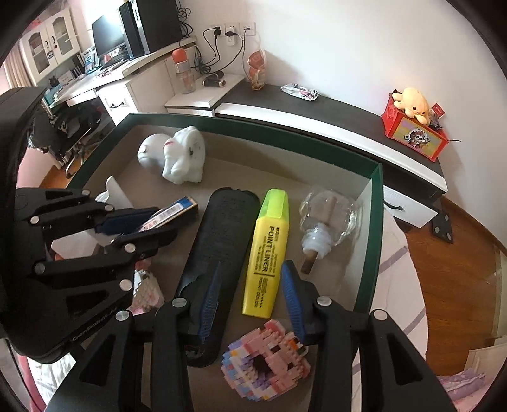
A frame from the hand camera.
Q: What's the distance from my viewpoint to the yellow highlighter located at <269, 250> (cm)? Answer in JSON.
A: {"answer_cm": 14.2}
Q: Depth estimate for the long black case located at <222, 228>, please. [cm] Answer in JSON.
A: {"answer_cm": 15.5}
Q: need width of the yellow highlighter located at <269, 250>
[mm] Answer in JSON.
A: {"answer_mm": 26}
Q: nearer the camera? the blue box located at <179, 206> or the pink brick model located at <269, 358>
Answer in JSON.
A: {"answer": "pink brick model"}
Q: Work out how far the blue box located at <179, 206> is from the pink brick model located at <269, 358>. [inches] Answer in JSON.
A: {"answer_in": 5.1}
